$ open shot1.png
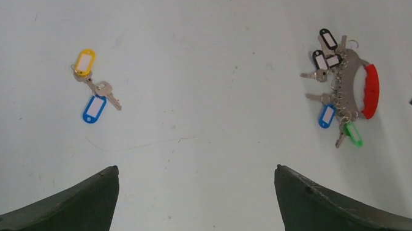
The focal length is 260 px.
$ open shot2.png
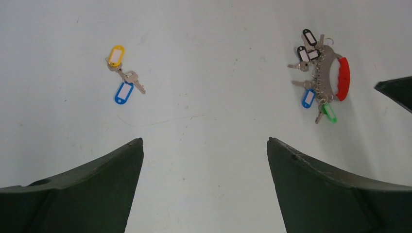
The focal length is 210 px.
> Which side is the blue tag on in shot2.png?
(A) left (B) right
B
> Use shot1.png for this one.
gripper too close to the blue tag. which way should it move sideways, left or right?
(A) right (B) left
B
